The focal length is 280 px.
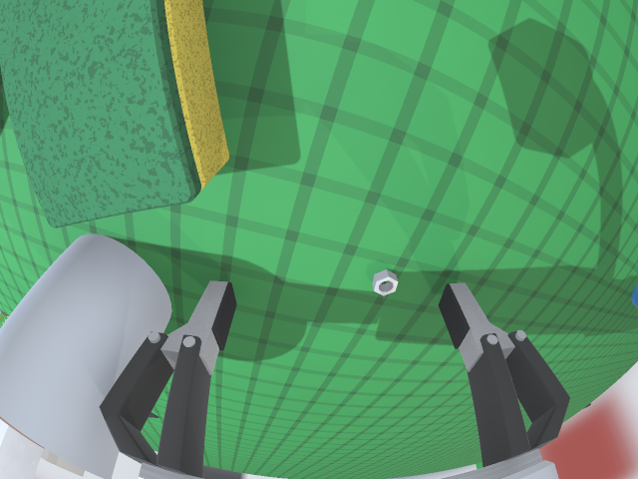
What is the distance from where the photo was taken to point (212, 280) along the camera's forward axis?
0.12 metres

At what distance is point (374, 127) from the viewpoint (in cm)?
8.5

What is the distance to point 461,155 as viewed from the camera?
0.293ft

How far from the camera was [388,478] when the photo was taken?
1.556 ft

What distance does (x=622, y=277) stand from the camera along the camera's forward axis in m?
0.13

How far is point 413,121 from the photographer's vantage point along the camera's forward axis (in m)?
0.08

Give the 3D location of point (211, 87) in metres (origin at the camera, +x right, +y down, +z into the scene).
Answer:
(-0.032, -0.046, 0.072)

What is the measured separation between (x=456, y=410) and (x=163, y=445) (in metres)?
0.27

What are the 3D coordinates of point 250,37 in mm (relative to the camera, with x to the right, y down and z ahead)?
(-21, -61, 69)

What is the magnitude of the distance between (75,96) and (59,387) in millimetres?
87

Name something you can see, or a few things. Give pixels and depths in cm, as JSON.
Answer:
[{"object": "nut", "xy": [386, 286], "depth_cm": 12.0}, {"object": "mug", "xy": [78, 347], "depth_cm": 6.8}, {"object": "sponge", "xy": [111, 104], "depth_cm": 4.8}]

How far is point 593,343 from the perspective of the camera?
7.21 inches

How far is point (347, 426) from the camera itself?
0.742 feet
